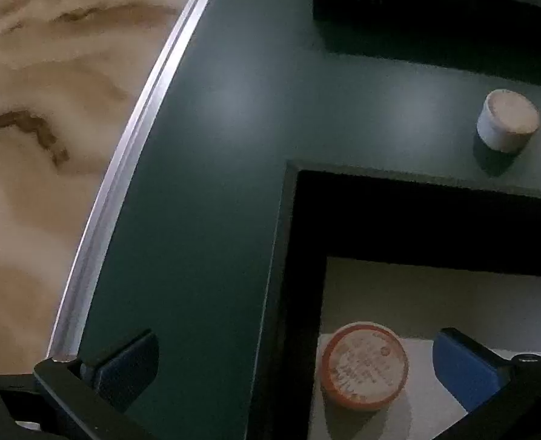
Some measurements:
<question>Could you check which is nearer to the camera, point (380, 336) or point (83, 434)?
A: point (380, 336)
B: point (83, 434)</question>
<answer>B: point (83, 434)</answer>
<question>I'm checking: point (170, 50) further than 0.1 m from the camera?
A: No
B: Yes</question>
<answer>B: Yes</answer>
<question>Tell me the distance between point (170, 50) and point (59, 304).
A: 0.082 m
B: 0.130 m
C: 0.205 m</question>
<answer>C: 0.205 m</answer>
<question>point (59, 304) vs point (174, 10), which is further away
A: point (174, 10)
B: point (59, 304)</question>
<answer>A: point (174, 10)</answer>
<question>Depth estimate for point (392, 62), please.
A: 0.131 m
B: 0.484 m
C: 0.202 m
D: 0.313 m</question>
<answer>D: 0.313 m</answer>
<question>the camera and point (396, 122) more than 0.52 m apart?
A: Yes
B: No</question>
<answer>B: No</answer>
